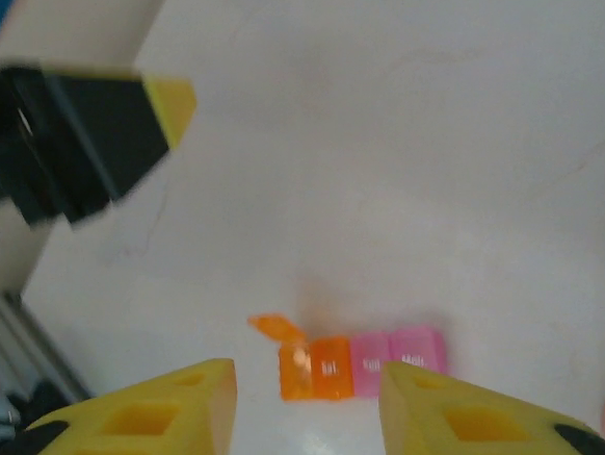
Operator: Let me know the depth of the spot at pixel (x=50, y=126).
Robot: 16cm
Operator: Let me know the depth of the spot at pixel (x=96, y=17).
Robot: 58cm
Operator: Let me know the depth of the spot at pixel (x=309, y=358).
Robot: 28cm
